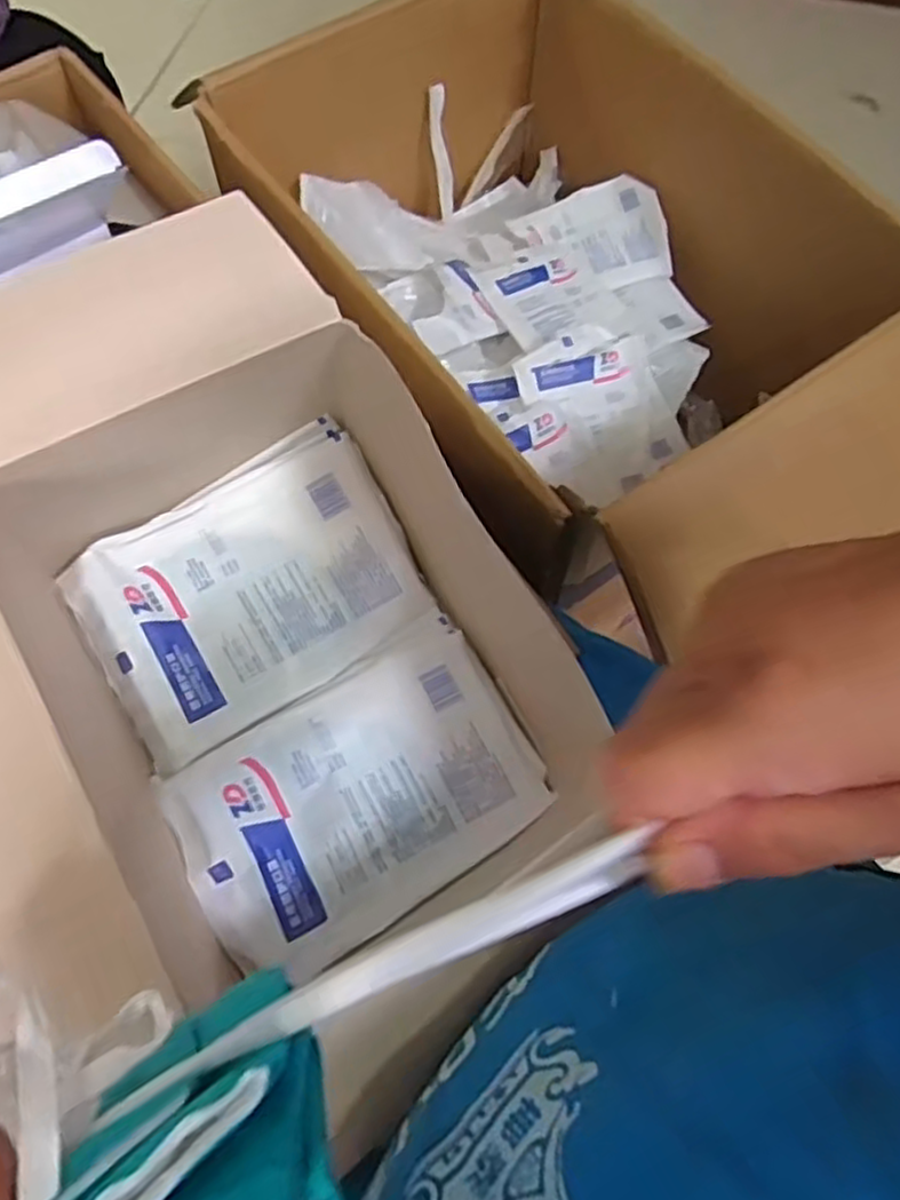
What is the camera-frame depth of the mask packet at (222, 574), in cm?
47.4
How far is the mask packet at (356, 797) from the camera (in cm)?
44.4
